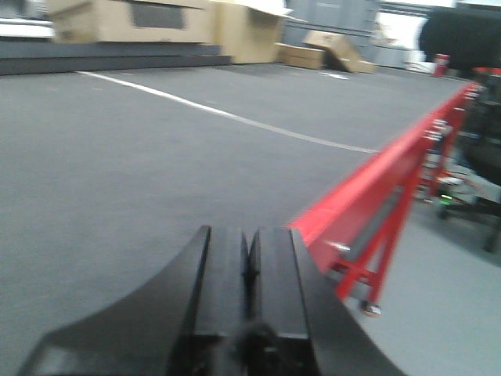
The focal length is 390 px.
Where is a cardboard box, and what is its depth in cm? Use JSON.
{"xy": [82, 21], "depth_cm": 115.6}
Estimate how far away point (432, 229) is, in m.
2.065
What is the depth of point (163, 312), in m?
0.076
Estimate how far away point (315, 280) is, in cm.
9.6
